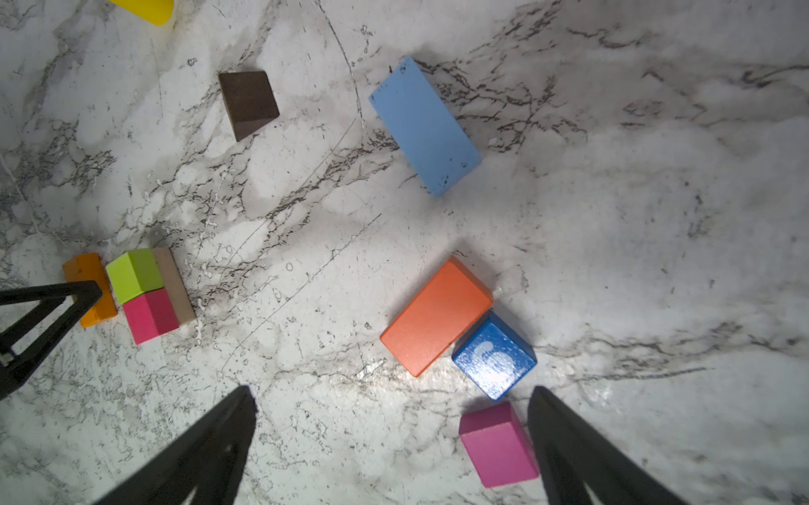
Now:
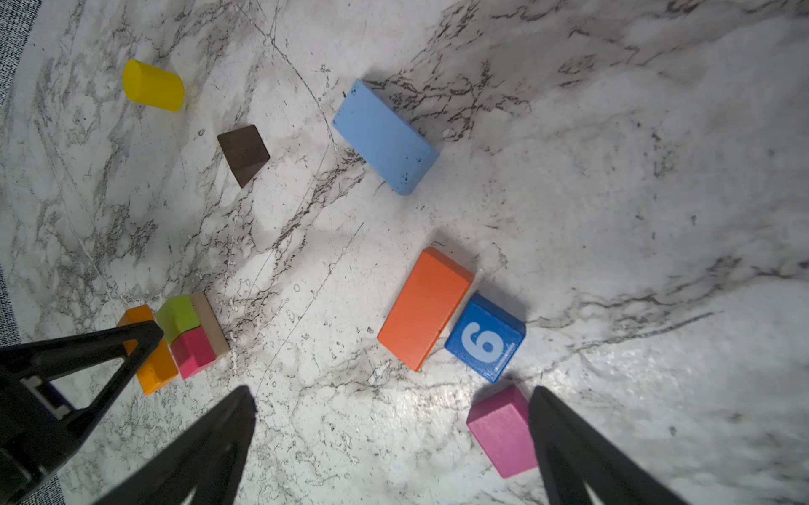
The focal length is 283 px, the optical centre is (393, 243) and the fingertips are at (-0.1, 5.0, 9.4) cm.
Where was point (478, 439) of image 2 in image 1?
[468, 448]
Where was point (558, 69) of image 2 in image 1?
[624, 107]
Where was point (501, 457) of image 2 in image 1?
[488, 468]
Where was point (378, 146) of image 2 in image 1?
[421, 139]
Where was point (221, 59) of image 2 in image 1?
out of view
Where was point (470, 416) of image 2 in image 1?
[462, 427]
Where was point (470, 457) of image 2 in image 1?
[451, 461]
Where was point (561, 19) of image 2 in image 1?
[639, 55]
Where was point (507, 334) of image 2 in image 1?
[520, 358]
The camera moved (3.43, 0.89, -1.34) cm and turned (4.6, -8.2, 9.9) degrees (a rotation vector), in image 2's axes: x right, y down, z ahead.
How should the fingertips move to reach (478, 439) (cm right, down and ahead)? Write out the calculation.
In image 1: (468, 448)
Lens distortion: small
Without the rotation = (468, 448) rotated by (-4.6, 8.2, -9.9) degrees = (562, 477)
Parallax in x = 562 − 478 = 84 px
Pixels from centre = 562 − 393 = 169 px
Depth = (focal length × move right − pixels from centre × move ahead) / parallax = (283 × 3.43 − 169 × (-1.34)) / 84 = (970.69 − (-226.46)) / 84 = 1197.15 / 84 = 14.3 cm
Right of the camera ≈ 4.4 cm
Down from the camera ≈ 9.4 cm
From the fingertips = (right, down, depth) − fingertips = (4.4, 9.4, 14.3) − (-0.1, 5.0, 9.4) = (4.5, 4.4, 4.9) cm
Between the fingers? no
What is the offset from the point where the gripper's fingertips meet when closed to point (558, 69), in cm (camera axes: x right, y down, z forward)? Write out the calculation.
In image 1: (624, 107)
Lens distortion: small
Without the rotation = (624, 107) rotated by (-4.6, 8.2, -9.9) degrees = (659, 74)
Parallax in x = 659 − 558 = 101 px
Pixels from centre = 659 − 393 = 266 px
Depth = (focal length × move right − pixels from centre × move ahead) / parallax = (283 × 3.43 − 266 × (-1.34)) / 101 = (970.69 − (-356.44)) / 101 = 1327.13 / 101 = 13.1 cm
Right of the camera ≈ 7.7 cm
Down from the camera ≈ -7.5 cm
From the fingertips = (right, down, depth) − fingertips = (7.7, -7.5, 13.1) − (-0.1, 5.0, 9.4) = (7.8, -12.5, 3.7) cm
Between the fingers? no
